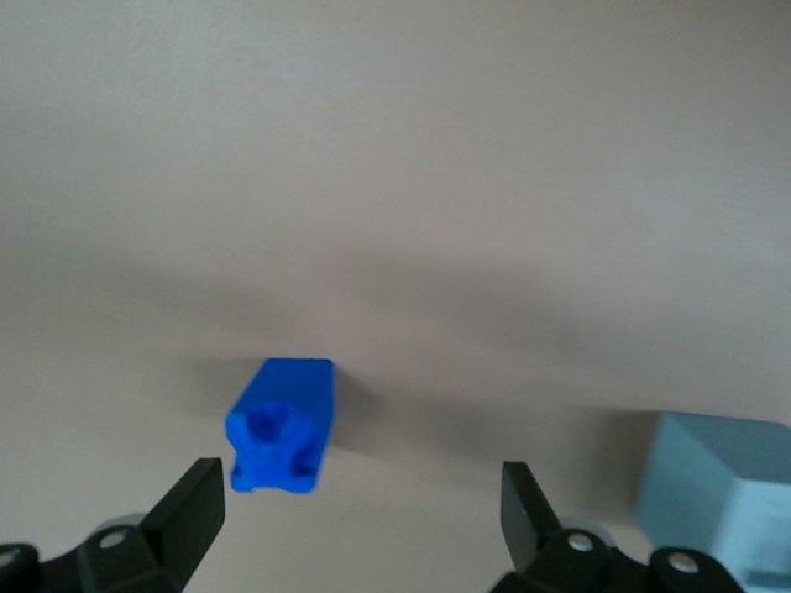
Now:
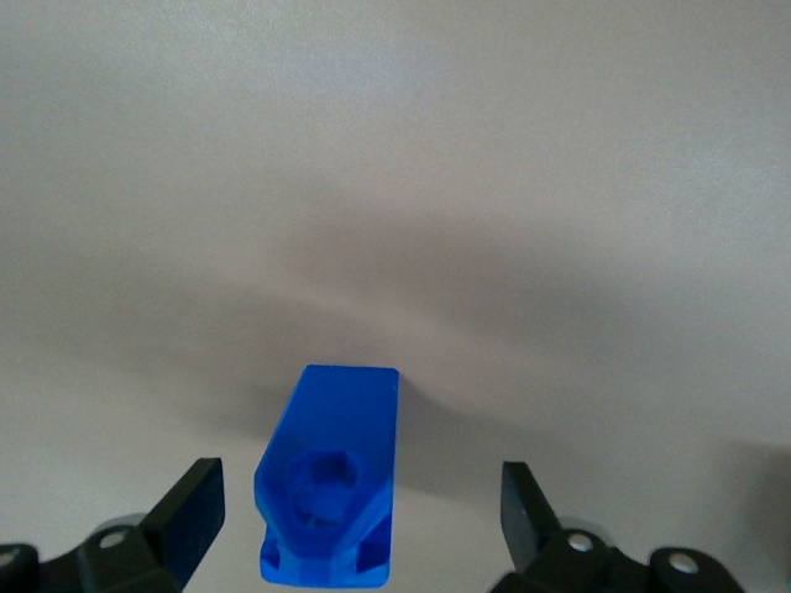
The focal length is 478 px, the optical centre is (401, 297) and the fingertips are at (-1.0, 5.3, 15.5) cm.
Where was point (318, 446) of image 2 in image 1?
[269, 403]
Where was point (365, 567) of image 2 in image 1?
[298, 474]
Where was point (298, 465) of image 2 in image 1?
[257, 412]
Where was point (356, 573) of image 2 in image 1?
[293, 479]
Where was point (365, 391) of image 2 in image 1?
[309, 375]
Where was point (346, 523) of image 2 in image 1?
[286, 444]
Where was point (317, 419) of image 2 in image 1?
[271, 388]
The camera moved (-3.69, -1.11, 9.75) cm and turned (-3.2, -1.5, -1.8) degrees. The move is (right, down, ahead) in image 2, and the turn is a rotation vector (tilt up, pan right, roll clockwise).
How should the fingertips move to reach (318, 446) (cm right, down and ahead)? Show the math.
In image 1: (269, 403)
Lens distortion: small
With the camera's turn undone = (269, 403) rotated by (3.2, 1.5, 1.8) degrees = (281, 371)
Parallax in y = 371 − 446 = -75 px
Pixels from centre = 371 − 297 = 74 px
Depth = (focal length × move down − pixels from centre × move ahead) / parallax = (478 × (-1.11) − 74 × 9.75) / (-75) = (-530.58 − 721.5) / (-75) = -1252.08 / (-75) = 16.7 cm
Right of the camera = (x − centre x) × depth / focal length = (318 − 401) × 16.7 / 478 = -2.9 cm
Down from the camera = (y − centre y) × depth / focal length = (446 − 297) × 16.7 / 478 = 5.2 cm
From the fingertips = (right, down, depth) − fingertips = (-2.9, 5.2, 16.7) − (-1.0, 5.3, 15.5) = (-1.9, -0.1, 1.2) cm
Between the fingers? maybe
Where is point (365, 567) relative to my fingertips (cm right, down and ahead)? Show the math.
In image 1: (298, 474)
Lens distortion: small
With the camera's turn undone = (298, 474) rotated by (3.2, 1.5, 1.8) degrees = (308, 440)
Parallax in y = 440 − 567 = -127 px
Pixels from centre = 440 − 297 = 143 px
Depth = (focal length × move down − pixels from centre × move ahead) / parallax = (478 × (-1.11) − 143 × 9.75) / (-127) = (-530.58 − 1394.25) / (-127) = -1924.83 / (-127) = 15.2 cm
Right of the camera = (x − centre x) × depth / focal length = (365 − 401) × 15.2 / 478 = -1.1 cm
Down from the camera = (y − centre y) × depth / focal length = (567 − 297) × 15.2 / 478 = 8.6 cm
From the fingertips = (right, down, depth) − fingertips = (-1.1, 8.6, 15.2) − (-1.0, 5.3, 15.5) = (-0.1, 3.3, -0.3) cm
Between the fingers? no
